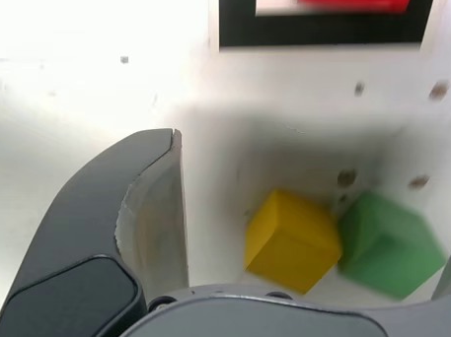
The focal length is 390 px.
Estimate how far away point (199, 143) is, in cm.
23.4
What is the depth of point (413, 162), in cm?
21.6
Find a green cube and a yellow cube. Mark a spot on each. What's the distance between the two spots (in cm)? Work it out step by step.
Green cube: pixel (393, 252), depth ≈ 20.4 cm
Yellow cube: pixel (292, 237), depth ≈ 21.0 cm
Difference across the image ≈ 5.3 cm
Depth difference = 21.0 − 20.4 = 0.6 cm
Straight-line distance = √(difference across the image² + depth difference²) = √(5.3² + 0.6²) = 5.3 cm
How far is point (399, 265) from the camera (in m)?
0.208
